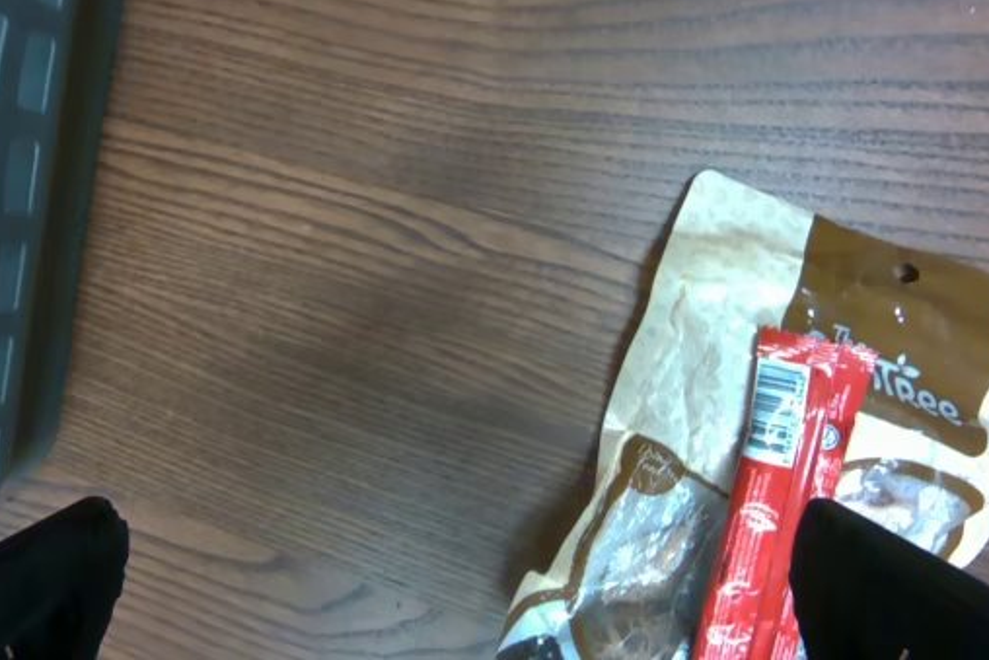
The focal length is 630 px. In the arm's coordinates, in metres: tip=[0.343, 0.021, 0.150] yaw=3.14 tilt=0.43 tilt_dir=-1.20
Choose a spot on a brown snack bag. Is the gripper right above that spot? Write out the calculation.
Brown snack bag: pixel (958, 444)
Spot straight below the gripper: (511, 375)
Error right in the picture ≈ 0.149 m
Error up in the picture ≈ -0.015 m
Picture right, in the arm's axes = (cos(yaw), sin(yaw)) = (cos(3.14), sin(3.14)) = (-1.000, 0.002)
Picture up, in the arm's axes = (-sin(yaw), cos(yaw)) = (-0.002, -1.000)
Move = error right · picture right + error up · picture up = 0.149 · (-1.000, 0.002) + (-0.015) · (-0.002, -1.000) = (-0.149, 0.015) m
New position = tip + move = (0.343, 0.021) + (-0.149, 0.015) = (0.194, 0.036) m
Length of the move = √((-0.149)² + 0.015²) = 0.150 m
Lined up (within 0.02 m)? 0.150 ≥ 0.02, so no
